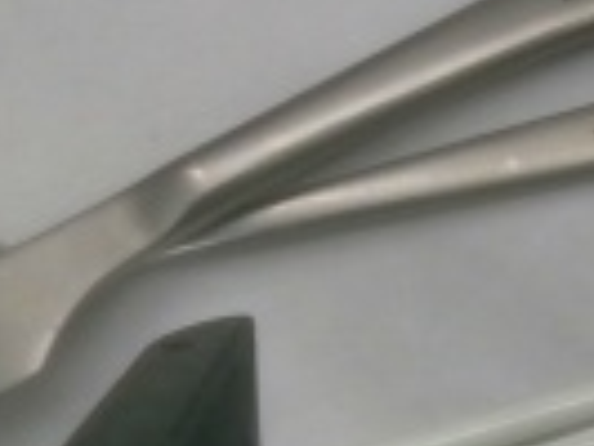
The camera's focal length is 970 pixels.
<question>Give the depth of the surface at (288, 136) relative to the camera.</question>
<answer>15.7 centimetres</answer>
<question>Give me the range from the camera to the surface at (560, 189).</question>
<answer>15.7 centimetres</answer>
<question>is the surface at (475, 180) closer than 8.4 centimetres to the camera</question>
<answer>no</answer>
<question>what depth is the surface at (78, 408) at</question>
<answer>15.9 centimetres</answer>
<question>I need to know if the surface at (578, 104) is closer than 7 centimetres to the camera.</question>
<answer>no</answer>
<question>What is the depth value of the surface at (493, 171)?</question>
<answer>15.6 centimetres</answer>
